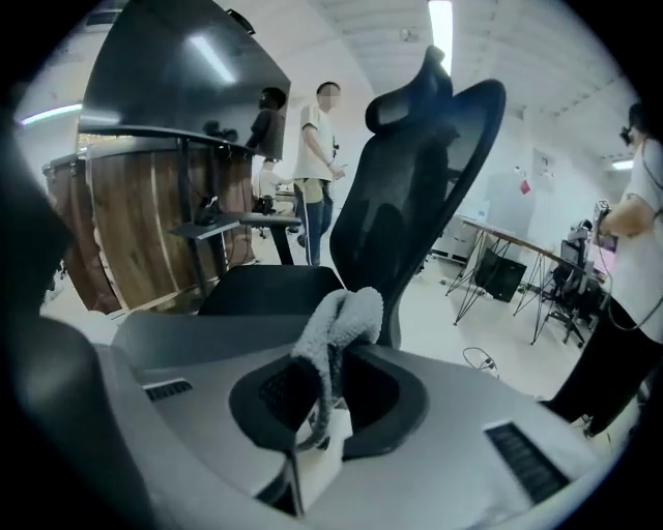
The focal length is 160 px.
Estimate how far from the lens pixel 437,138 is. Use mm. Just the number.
203

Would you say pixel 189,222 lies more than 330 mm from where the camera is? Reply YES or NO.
YES

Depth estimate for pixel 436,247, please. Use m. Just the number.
2.106

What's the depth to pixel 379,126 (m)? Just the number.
0.377

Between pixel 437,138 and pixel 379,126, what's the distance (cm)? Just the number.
26.3

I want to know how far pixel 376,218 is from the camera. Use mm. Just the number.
349

